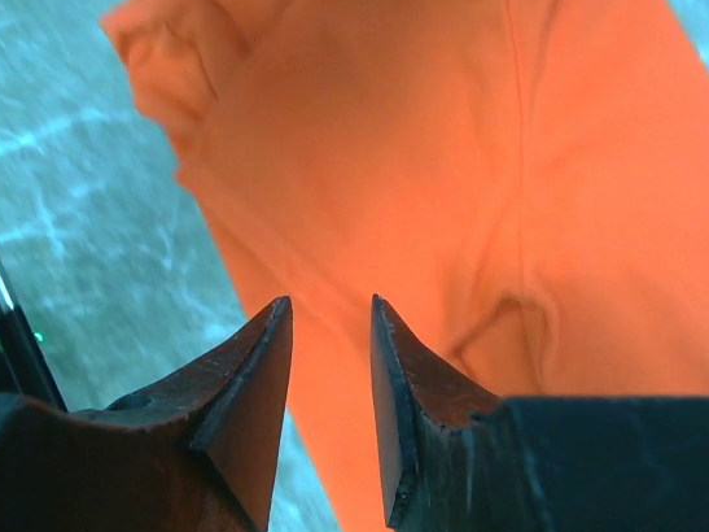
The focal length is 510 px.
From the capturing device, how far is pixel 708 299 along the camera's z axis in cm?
20.1

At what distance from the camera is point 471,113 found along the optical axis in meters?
0.23

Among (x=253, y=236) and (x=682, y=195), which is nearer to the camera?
(x=682, y=195)

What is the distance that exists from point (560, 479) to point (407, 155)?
0.702ft

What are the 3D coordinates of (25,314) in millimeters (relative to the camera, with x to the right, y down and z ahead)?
(-214, 31, 326)

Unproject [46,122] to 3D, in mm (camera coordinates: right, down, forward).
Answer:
(-194, -90, 311)

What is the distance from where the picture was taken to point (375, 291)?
0.797 ft

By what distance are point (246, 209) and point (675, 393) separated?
205mm

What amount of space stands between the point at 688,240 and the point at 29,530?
22.9 centimetres

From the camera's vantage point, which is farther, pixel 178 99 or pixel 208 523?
pixel 178 99

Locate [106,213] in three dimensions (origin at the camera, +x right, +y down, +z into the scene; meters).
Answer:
(-0.148, -0.031, 0.299)

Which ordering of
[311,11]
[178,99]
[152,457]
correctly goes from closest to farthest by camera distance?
[152,457] < [311,11] < [178,99]

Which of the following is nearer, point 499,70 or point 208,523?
point 208,523

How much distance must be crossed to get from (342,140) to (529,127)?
0.08 metres

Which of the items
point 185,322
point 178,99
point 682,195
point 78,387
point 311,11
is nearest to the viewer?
point 682,195

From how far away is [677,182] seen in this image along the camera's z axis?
20.1 centimetres

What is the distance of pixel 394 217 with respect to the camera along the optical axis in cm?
23.8

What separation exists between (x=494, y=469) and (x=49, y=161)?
35.2 cm

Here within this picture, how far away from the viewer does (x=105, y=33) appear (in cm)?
26.8

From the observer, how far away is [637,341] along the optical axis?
210mm

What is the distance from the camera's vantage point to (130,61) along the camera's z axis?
0.27 meters

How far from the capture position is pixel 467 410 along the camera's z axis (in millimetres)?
72

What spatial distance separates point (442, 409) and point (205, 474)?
3.3 centimetres
